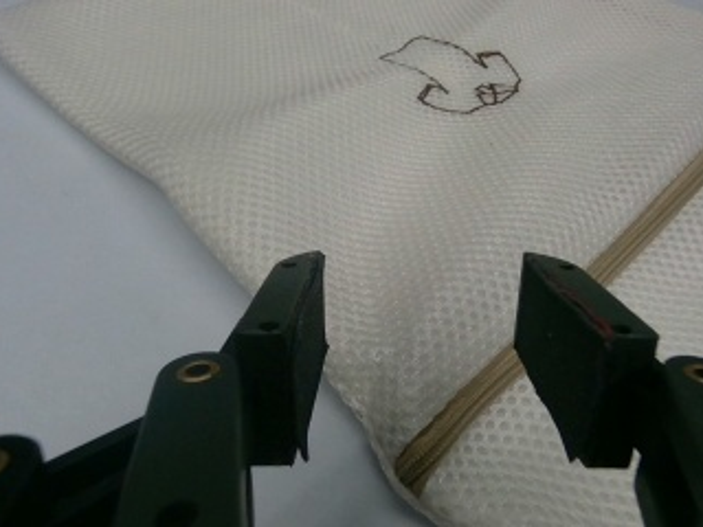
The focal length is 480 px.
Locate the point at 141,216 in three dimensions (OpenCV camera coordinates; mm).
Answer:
(-80, -18, 185)

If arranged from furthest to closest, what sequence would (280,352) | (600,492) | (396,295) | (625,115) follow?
(625,115), (396,295), (600,492), (280,352)

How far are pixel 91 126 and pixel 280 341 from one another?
0.609 feet

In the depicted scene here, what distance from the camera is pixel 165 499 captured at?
4.8cm

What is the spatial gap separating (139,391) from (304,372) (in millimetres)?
86

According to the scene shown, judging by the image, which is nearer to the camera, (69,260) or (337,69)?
(69,260)

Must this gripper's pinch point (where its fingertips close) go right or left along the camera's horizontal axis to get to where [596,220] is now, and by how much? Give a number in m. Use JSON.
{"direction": "right", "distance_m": 0.080}

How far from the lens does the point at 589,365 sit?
0.236ft

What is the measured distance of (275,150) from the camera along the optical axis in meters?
0.20

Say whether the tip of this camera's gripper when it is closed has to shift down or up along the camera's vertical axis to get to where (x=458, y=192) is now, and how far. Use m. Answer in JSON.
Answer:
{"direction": "up", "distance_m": 0.036}

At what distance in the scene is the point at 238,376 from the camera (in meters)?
0.07

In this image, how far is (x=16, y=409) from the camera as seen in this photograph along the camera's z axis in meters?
0.14

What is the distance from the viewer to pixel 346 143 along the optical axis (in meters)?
0.21

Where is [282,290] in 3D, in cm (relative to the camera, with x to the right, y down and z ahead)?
(-1.2, 0.5, 8.6)

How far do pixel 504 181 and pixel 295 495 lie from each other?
14.0 centimetres

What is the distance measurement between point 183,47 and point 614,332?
0.25 m

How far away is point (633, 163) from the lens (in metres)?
0.20

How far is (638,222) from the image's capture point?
0.18 m

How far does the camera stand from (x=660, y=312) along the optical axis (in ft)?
0.54

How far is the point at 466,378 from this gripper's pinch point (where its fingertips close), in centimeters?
3.4

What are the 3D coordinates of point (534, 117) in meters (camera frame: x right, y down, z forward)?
(0.087, -0.069, 0.221)

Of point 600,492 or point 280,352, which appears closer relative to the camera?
point 280,352

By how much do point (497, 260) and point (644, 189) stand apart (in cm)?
8.0

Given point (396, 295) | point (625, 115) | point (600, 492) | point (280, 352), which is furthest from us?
point (625, 115)

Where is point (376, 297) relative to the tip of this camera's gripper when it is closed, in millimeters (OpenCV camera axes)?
(-7, 4, 49)

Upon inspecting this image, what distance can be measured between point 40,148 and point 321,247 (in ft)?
0.43

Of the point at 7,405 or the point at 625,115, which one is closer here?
the point at 7,405
